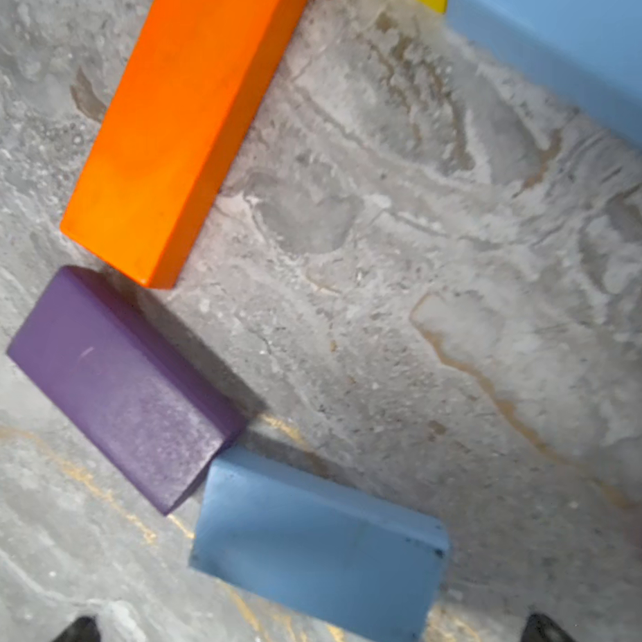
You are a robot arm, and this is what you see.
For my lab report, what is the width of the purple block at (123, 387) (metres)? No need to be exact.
Somewhere near 0.03 m.
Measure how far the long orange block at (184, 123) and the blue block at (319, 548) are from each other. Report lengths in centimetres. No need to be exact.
The distance is about 10 cm.
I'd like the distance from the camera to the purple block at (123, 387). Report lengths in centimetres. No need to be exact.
It's about 12 cm away.
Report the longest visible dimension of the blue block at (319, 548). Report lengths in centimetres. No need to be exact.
Estimated 6 cm.
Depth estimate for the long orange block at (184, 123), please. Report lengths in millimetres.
That's 112 mm.
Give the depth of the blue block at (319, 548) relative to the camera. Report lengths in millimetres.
113 mm from the camera.
